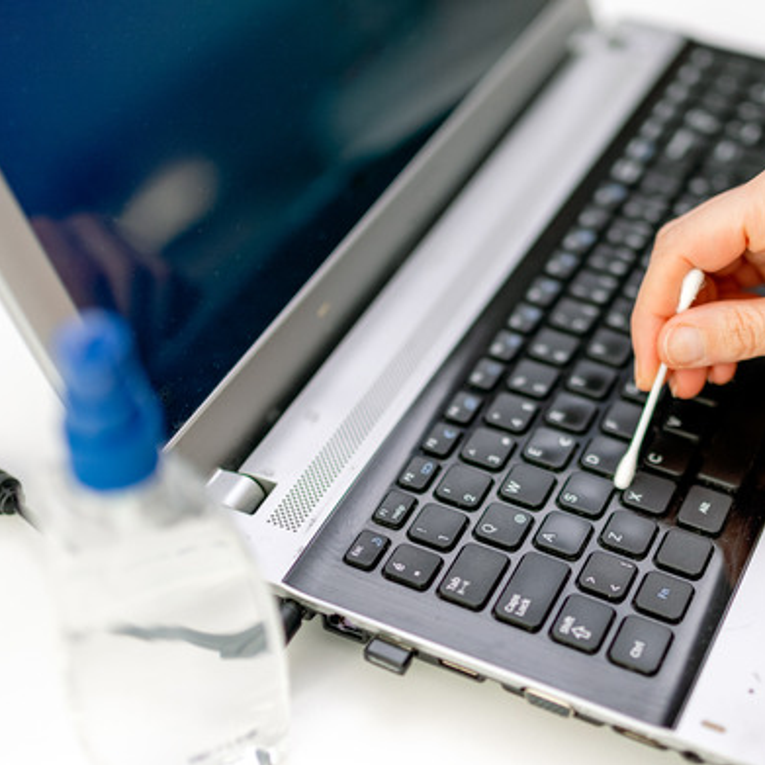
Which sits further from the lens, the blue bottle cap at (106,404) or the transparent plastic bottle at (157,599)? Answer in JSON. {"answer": "transparent plastic bottle"}
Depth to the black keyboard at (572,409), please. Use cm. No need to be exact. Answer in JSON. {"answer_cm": 50}
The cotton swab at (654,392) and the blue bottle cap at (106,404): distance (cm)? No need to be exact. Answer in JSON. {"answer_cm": 21}
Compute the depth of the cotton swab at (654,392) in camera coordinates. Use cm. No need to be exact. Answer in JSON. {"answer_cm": 47}
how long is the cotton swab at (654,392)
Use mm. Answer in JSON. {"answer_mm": 80}
